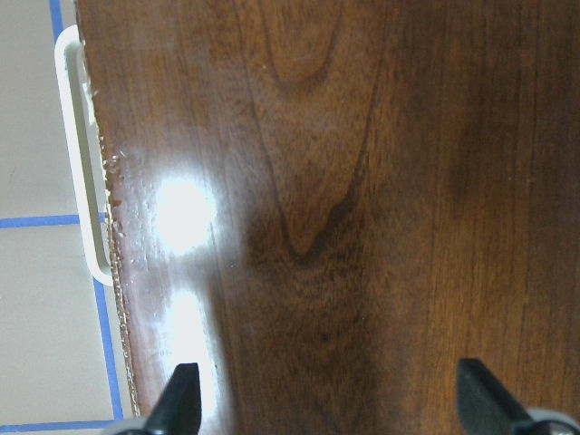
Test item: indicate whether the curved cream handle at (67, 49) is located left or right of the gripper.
left

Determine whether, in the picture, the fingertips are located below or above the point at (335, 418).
above

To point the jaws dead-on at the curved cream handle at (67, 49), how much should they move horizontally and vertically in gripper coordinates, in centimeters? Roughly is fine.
left: 15 centimeters, up: 15 centimeters

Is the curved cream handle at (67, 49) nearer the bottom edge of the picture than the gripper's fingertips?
no

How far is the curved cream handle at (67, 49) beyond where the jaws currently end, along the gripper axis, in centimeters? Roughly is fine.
11 centimeters

